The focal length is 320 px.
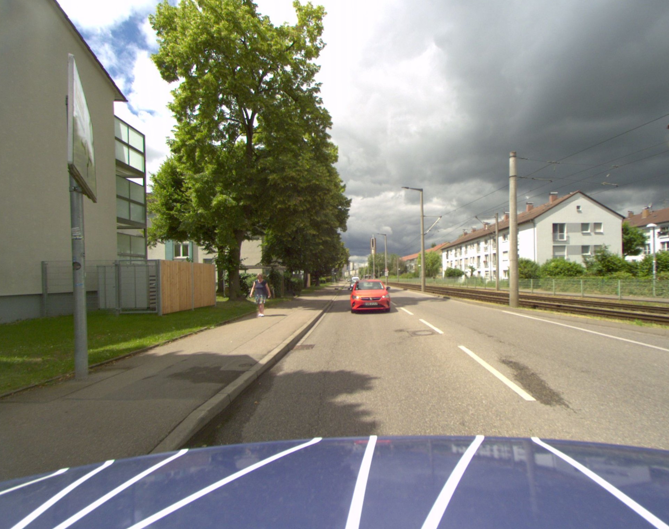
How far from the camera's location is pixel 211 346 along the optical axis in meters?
7.83

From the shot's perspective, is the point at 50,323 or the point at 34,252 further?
the point at 34,252

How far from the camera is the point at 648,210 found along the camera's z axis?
2119 inches

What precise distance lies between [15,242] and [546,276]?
102 ft

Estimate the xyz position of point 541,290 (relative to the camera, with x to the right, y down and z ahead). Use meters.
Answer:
(17.84, 2.18, 24.87)

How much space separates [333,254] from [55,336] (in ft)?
102

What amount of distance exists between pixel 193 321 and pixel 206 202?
6784 millimetres

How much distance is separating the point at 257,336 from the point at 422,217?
75.2 ft

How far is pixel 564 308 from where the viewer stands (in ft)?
43.4

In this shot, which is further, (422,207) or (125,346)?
(422,207)

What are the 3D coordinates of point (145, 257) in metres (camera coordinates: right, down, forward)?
(-9.39, -0.30, 17.50)

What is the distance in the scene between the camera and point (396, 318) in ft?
39.5

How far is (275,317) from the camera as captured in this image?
1302 cm

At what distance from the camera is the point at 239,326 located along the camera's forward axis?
10.6 meters

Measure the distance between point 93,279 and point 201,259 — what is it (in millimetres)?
23903

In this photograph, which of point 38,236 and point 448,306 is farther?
point 448,306

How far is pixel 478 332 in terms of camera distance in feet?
27.0

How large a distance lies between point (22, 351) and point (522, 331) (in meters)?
11.4

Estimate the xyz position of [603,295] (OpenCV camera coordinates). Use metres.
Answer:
(15.70, 1.77, 16.38)

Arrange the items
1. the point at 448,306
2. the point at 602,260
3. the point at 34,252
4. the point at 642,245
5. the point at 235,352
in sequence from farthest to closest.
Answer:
the point at 642,245 > the point at 602,260 > the point at 448,306 > the point at 34,252 > the point at 235,352

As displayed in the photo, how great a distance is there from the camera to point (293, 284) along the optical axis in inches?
1033

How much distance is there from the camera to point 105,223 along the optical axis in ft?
48.2

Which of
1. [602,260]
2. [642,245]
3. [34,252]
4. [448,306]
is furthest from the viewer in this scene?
[642,245]
